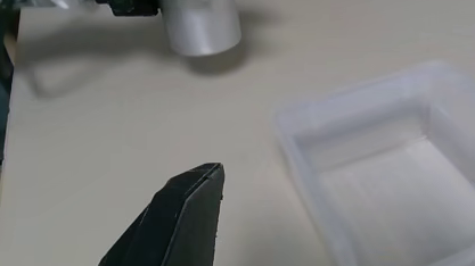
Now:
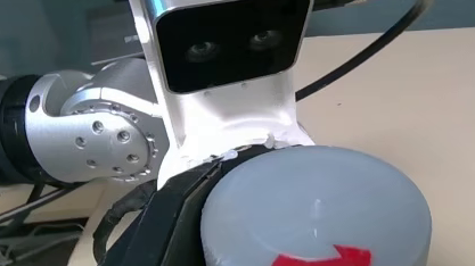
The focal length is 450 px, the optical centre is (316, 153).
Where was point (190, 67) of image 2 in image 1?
out of view
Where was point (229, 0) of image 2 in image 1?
out of view
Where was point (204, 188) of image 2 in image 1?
on the gripper
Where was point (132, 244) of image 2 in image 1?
on the gripper
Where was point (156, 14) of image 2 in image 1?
out of view
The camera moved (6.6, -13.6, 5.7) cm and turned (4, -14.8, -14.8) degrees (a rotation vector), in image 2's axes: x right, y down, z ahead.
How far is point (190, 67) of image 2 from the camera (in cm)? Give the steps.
In image 1: out of view, so can't triangulate
Estimated depth: about 15.0 cm
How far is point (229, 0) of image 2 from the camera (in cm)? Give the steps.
In image 1: out of view, so can't triangulate
Estimated depth: about 13.0 cm
